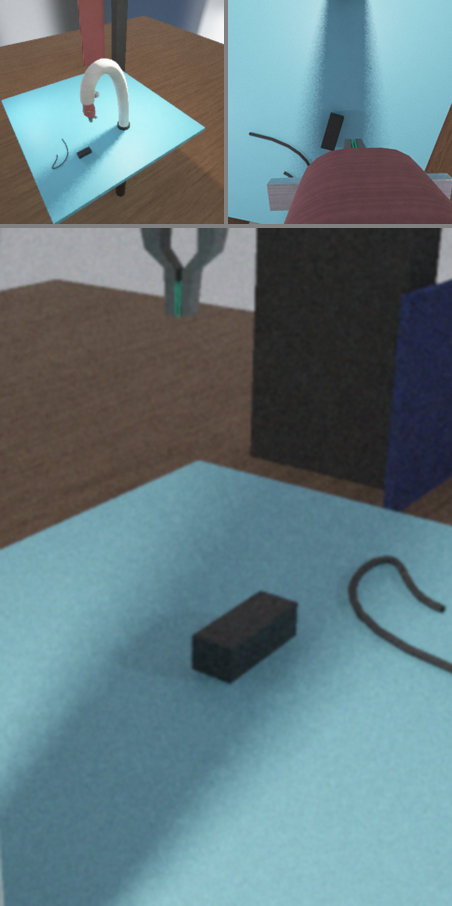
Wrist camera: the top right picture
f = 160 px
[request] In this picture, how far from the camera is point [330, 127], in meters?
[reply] Roughly 0.348 meters
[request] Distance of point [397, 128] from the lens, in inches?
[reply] Roughly 14.9 inches
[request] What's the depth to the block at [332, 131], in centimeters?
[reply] Roughly 34.9 centimeters
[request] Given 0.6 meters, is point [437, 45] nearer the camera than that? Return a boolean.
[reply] True
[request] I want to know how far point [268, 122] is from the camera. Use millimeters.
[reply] Roughly 375 millimeters
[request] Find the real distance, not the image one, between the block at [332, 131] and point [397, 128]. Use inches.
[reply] Roughly 6.3 inches
